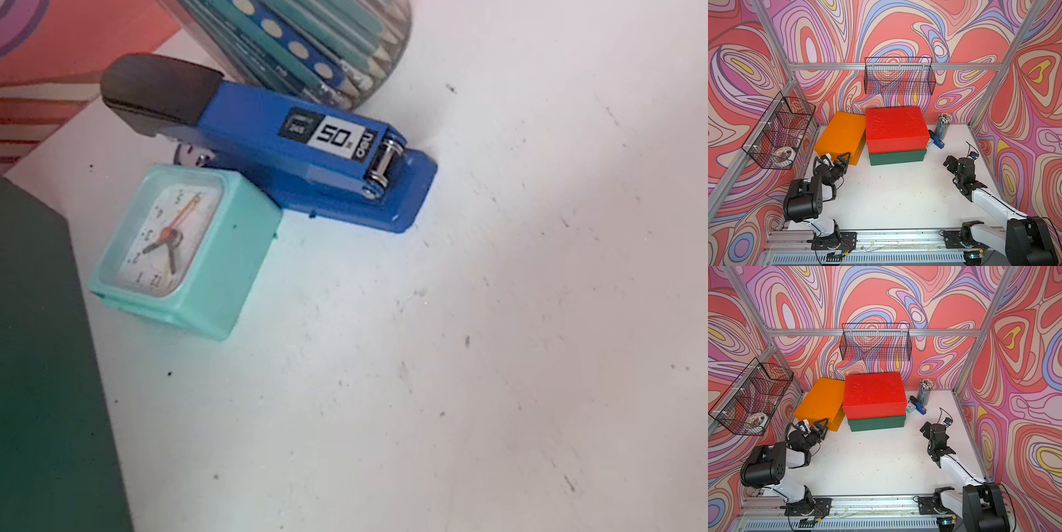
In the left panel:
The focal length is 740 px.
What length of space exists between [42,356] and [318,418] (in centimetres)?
12.0

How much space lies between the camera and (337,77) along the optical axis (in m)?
0.327

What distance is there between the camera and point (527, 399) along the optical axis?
234mm

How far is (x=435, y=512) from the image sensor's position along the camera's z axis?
236 mm

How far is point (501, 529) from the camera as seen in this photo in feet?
0.725

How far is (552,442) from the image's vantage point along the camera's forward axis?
0.223 m

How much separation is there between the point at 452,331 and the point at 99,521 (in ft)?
0.463

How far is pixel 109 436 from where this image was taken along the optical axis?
330mm

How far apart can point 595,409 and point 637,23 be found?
149mm

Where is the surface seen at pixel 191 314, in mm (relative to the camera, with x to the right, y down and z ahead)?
(-59, 17, 308)

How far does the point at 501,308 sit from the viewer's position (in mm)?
255

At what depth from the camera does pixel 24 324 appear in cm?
33.2

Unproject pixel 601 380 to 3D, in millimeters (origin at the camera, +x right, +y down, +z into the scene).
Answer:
(78, 33, 223)

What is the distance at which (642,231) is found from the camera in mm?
236

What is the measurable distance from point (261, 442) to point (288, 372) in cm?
2.5

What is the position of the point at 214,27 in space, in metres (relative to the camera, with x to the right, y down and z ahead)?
(-0.053, -0.091, 0.315)
